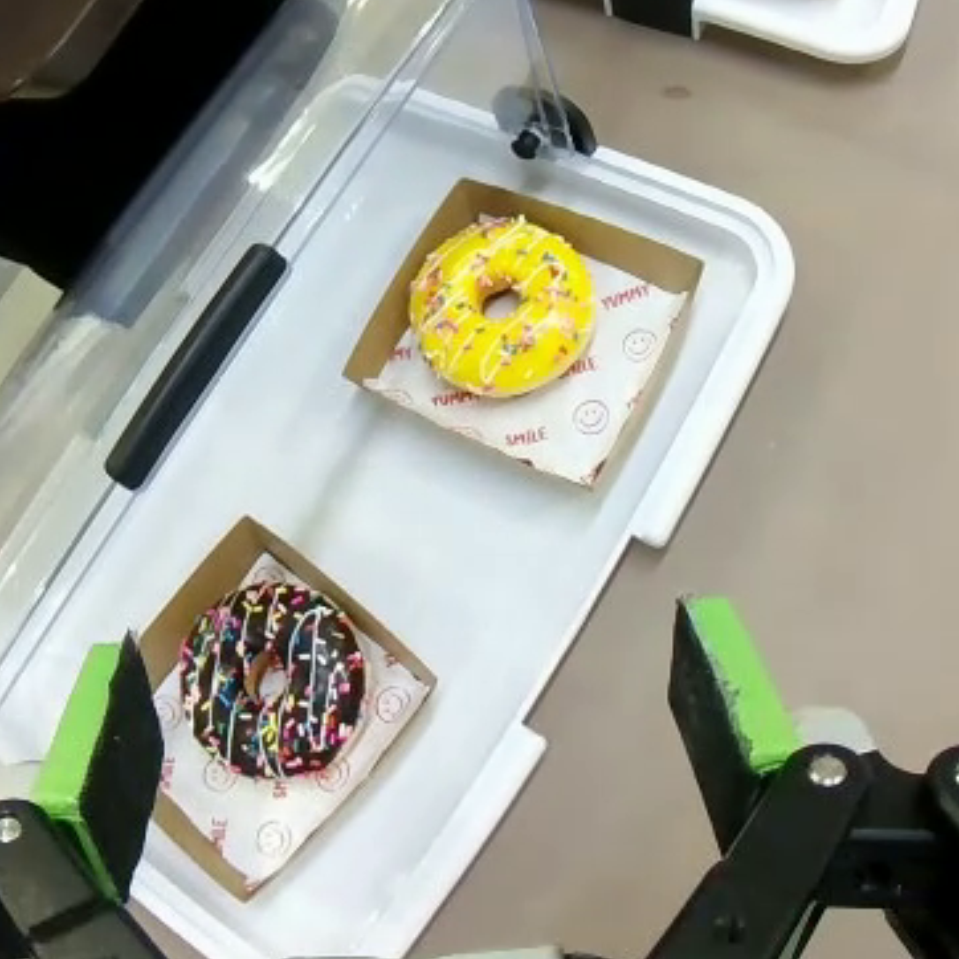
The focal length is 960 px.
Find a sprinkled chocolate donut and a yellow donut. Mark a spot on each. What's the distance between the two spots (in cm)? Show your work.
Sprinkled chocolate donut: pixel (268, 626), depth ≈ 42.3 cm
Yellow donut: pixel (515, 353), depth ≈ 45.7 cm
Offset across the image ≈ 17.0 cm
Depth offset = 45.7 − 42.3 = 3.4 cm
Distance = √(offset across the image² + depth offset²) = √(17.0² + 3.4²) = 17.3 cm
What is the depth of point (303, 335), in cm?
53.2
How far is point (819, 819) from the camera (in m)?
0.083
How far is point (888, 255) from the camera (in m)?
0.459
